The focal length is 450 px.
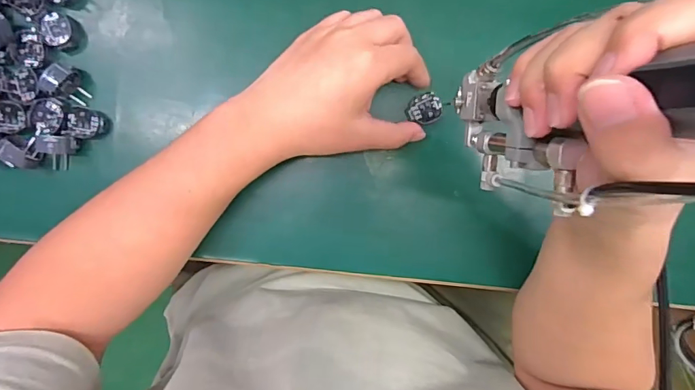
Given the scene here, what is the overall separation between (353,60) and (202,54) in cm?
14.2

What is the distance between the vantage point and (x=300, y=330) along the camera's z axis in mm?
372

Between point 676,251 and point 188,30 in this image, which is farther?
point 676,251

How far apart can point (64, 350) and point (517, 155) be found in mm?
309

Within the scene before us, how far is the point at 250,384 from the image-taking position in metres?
0.309

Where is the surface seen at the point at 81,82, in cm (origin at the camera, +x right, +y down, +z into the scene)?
(-21.6, -9.1, 36.6)

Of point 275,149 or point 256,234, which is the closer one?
point 275,149

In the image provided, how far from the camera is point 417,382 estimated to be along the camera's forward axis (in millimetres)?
359

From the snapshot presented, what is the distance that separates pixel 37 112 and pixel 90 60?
58 millimetres

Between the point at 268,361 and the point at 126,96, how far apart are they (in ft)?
0.789

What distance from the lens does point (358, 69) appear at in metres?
0.304

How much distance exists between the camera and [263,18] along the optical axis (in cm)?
36.9

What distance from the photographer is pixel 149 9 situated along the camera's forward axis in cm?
36.3

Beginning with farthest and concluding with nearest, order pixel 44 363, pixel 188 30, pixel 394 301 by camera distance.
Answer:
pixel 394 301 → pixel 188 30 → pixel 44 363

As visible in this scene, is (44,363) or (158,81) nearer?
(44,363)

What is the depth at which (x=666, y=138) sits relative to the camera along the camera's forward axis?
141mm

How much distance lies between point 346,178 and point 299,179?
0.039m

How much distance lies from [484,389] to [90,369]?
29.3 centimetres

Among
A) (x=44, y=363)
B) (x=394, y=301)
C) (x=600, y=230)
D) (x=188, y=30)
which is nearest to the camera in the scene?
(x=600, y=230)

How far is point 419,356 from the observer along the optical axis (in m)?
0.385

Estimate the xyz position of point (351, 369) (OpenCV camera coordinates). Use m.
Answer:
(0.003, 0.133, 0.344)

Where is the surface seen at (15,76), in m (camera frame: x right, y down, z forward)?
(-0.263, -0.094, 0.358)

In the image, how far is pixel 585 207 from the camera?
0.169m
